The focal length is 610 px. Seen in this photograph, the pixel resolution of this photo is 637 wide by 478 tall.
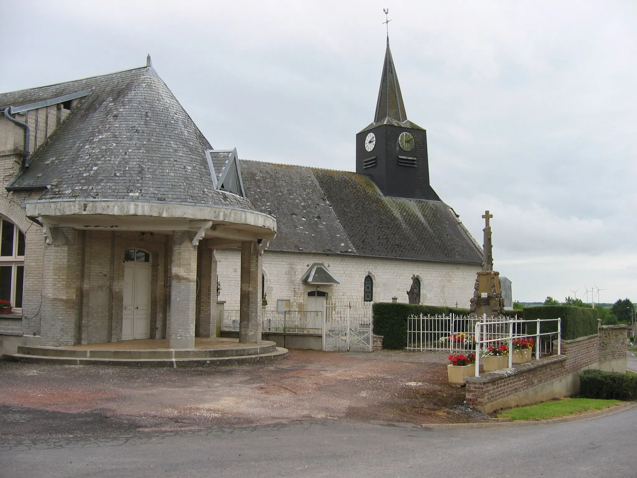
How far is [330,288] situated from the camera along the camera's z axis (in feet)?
99.4

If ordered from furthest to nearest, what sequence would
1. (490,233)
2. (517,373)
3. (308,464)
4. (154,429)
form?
(490,233) → (517,373) → (154,429) → (308,464)

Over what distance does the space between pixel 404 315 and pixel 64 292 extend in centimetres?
1101

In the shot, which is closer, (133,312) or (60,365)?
(60,365)

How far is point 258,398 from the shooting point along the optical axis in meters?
10.7

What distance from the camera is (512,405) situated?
12031 mm

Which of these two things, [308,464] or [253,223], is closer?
[308,464]

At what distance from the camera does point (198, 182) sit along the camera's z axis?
1548 centimetres

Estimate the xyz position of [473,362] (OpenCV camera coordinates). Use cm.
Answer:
(345, 274, 1348)

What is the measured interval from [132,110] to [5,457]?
11701 mm

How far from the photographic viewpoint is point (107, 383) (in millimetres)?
11641

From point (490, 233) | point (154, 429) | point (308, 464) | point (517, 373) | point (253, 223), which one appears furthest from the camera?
point (490, 233)

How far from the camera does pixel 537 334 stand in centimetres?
1414

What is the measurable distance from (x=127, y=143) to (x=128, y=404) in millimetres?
7961

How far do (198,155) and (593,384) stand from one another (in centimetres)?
1267

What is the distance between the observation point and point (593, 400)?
624 inches

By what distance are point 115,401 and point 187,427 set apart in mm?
2215

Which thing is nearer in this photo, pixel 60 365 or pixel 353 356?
pixel 60 365

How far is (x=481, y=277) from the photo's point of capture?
2144 cm

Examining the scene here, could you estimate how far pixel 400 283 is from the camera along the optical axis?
32.5m

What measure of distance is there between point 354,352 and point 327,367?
16.1 feet

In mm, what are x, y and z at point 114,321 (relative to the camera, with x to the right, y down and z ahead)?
(-5581, 2272, 16594)

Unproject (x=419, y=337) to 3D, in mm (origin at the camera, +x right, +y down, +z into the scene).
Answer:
(3499, 3402, 20984)
